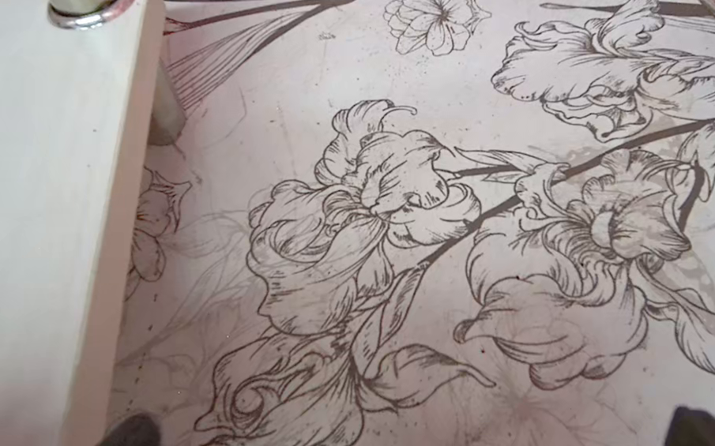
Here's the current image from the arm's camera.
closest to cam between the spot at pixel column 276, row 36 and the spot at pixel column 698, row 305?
spot at pixel column 698, row 305
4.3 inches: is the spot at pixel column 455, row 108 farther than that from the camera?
yes
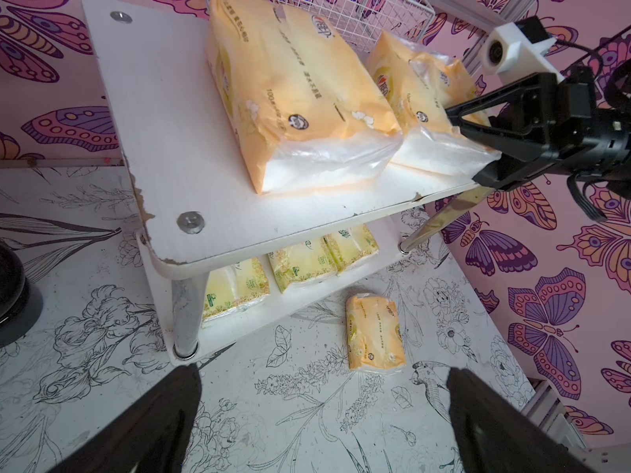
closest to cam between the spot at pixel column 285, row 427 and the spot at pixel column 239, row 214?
spot at pixel column 239, row 214
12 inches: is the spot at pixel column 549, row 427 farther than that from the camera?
yes
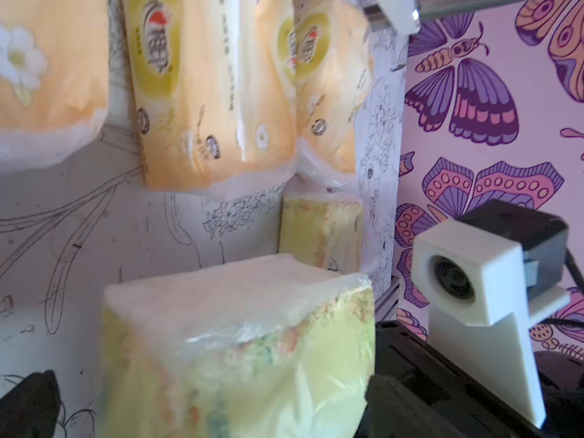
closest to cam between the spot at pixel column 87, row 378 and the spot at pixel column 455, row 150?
spot at pixel column 87, row 378
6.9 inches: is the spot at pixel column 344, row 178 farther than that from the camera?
yes
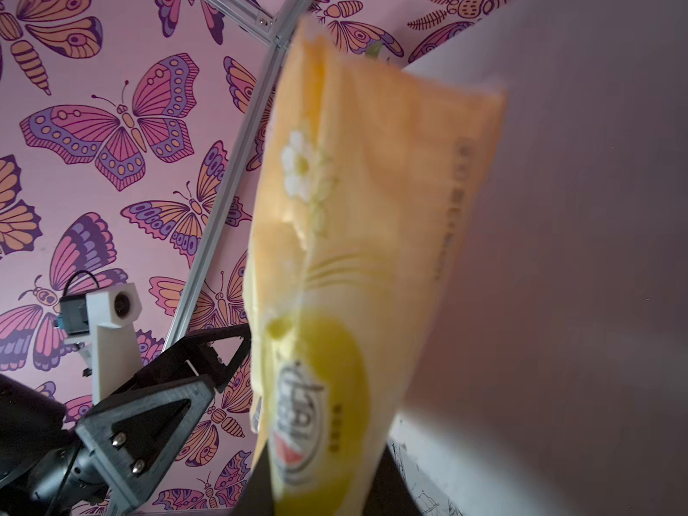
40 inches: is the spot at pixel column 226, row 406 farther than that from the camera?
no
